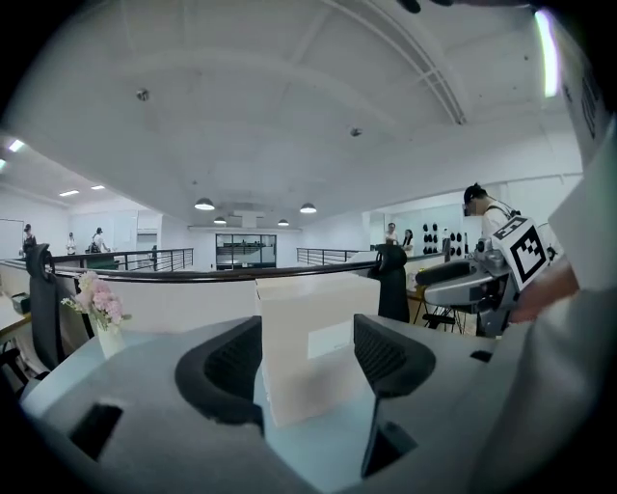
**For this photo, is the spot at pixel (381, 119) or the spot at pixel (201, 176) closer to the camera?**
The spot at pixel (381, 119)

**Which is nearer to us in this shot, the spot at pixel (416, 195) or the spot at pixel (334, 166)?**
The spot at pixel (416, 195)

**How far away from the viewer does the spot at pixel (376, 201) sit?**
3.6 m

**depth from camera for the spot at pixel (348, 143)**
3.0 m

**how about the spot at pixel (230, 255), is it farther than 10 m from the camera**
No

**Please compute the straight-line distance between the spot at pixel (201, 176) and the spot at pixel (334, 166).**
4.1 m

